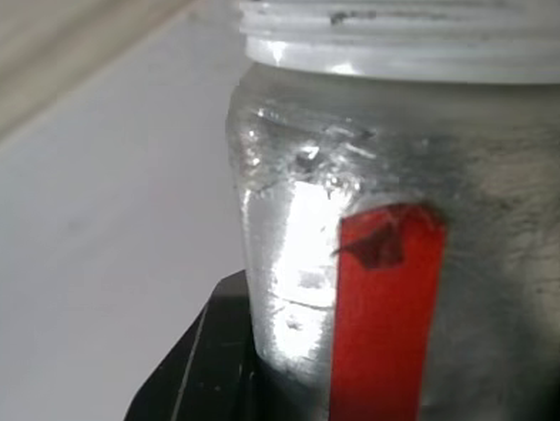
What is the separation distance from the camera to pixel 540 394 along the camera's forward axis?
0.061 m

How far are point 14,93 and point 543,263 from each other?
38.33 inches

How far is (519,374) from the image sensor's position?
0.193 ft

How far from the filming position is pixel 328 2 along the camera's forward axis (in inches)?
2.18

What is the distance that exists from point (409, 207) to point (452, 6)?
1.9cm

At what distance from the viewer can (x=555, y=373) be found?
0.062 m

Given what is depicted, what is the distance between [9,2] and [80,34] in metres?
0.101

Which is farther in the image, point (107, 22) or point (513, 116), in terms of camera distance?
point (107, 22)

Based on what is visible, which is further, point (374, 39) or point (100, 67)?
point (100, 67)

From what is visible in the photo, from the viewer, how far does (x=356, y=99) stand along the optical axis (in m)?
0.056

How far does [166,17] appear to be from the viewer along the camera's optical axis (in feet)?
3.076

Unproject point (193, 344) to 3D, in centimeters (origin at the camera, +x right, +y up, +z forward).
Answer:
(-1.1, -1.7, 7.1)

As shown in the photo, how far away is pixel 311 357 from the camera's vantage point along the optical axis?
6.1 cm

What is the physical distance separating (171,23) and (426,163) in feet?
3.202

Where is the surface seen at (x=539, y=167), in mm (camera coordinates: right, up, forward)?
(26, 4, 54)

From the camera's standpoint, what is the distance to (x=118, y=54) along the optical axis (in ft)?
3.092

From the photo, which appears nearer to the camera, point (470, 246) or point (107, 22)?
point (470, 246)

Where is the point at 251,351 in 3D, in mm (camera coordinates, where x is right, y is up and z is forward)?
(-4, -18, 70)

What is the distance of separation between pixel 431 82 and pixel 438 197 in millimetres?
11

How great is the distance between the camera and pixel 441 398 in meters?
0.058
